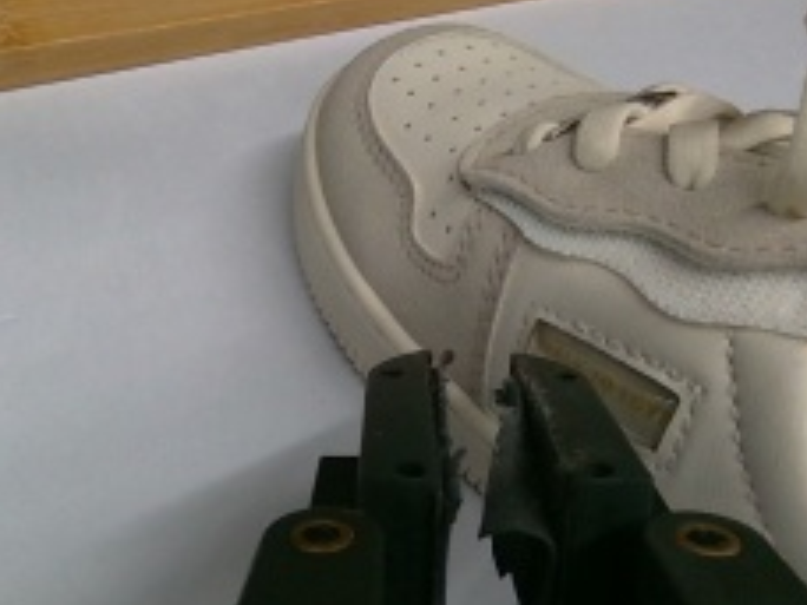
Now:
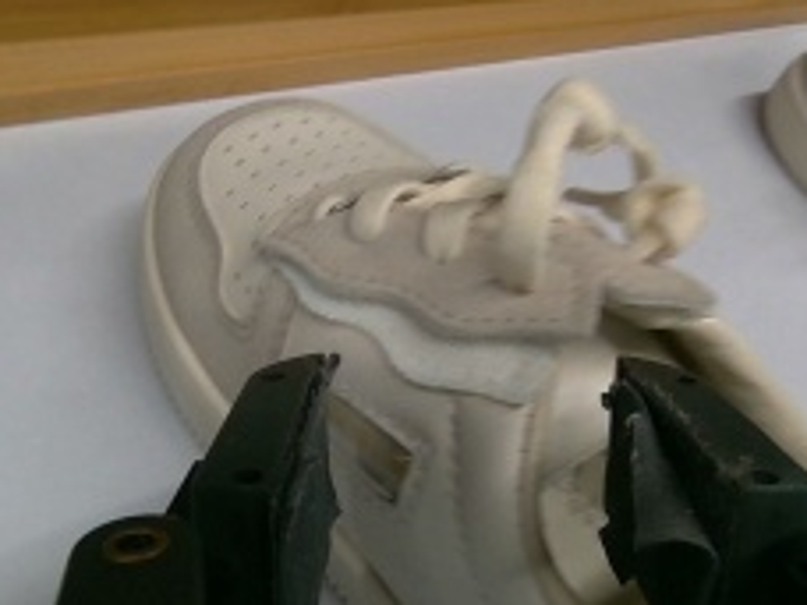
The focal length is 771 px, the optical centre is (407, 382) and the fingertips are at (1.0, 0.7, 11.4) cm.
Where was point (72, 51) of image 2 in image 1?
out of view
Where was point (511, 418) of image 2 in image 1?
[803, 353]
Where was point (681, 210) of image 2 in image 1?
out of view
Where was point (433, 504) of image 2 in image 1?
[709, 448]
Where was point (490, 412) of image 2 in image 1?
[776, 348]
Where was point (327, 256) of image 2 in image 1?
[552, 186]
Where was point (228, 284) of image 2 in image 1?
[423, 223]
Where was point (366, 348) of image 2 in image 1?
[611, 285]
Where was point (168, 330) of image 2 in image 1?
[346, 276]
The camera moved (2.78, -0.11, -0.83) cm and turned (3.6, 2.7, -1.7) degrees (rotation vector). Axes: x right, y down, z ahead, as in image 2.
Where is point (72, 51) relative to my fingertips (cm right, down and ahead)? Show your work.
Match in image 1: out of view, so can't triangulate
Depth ~ 19.9 cm
Right of the camera = (x - centre x) * depth / focal length = (72 - 407) * 19.9 / 771 = -8.6 cm
Down from the camera = (y - centre y) * depth / focal length = (51 - 382) * 19.9 / 771 = -8.5 cm
From the fingertips = (right, down, depth) - fingertips = (-8.6, -8.5, 19.9) - (1.0, 0.7, 11.4) = (-9.6, -9.2, 8.5) cm
Is that point where the fingertips would close? no
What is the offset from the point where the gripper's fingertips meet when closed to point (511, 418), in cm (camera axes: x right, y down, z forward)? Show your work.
Match in image 1: (803, 353)
Lens distortion: small
With the camera's turn undone = (803, 353) rotated by (-3.6, -2.7, 1.7) degrees = (758, 413)
Parallax in x = 758 - 511 = 247 px
Pixels from centre = 758 - 407 = 351 px
Depth = (focal length * move right - pixels from centre * move ahead) / parallax = (771 * 2.78 - 351 * (-0.83)) / 247 = (2143.38 - (-291.33)) / 247 = 2434.71 / 247 = 9.9 cm
Right of the camera = (x - centre x) * depth / focal length = (511 - 407) * 9.9 / 771 = 1.3 cm
Down from the camera = (y - centre y) * depth / focal length = (418 - 382) * 9.9 / 771 = 0.5 cm
From the fingertips = (right, down, depth) - fingertips = (1.3, 0.5, 9.9) - (1.0, 0.7, 11.4) = (0.3, -0.2, -1.5) cm
Is that point where the fingertips would close? yes
